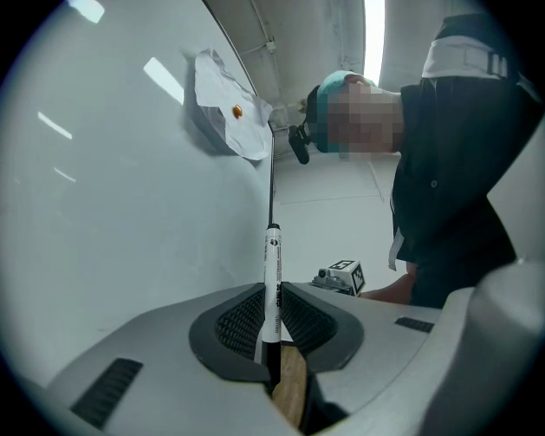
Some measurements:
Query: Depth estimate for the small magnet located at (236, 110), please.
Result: The distance from the camera to the small magnet located at (236, 110) comes out to 0.231 m.
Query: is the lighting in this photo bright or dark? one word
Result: bright
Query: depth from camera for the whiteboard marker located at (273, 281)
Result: The estimated depth of the whiteboard marker located at (273, 281) from the camera is 0.111 m.
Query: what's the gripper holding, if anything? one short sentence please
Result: it's holding a black and white marker upright between its jaws.
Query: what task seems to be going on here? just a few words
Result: handling a marker at a whiteboard
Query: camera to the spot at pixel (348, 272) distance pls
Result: The spot at pixel (348, 272) lies at roughly 0.217 m from the camera.
